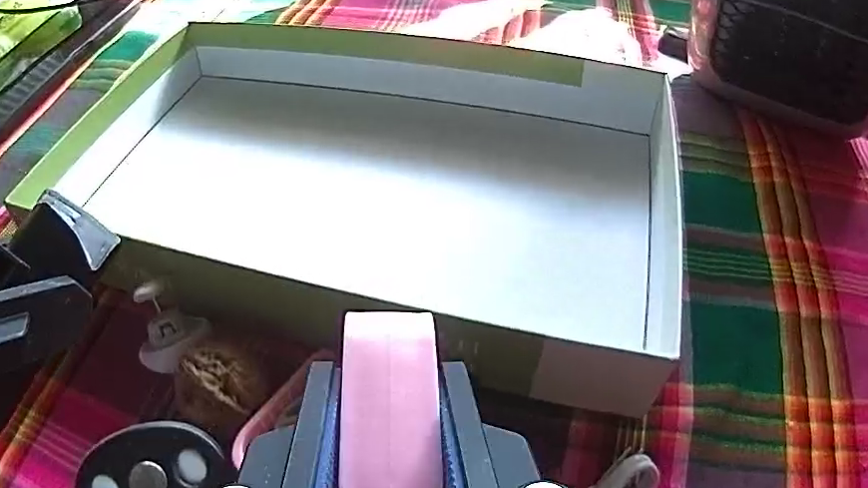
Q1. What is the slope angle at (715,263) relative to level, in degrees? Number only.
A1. 0

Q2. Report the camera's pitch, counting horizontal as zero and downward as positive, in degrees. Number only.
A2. 48

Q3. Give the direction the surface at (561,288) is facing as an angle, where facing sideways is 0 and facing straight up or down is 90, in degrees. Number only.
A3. 88

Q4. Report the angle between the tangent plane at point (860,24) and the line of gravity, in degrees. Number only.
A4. 9

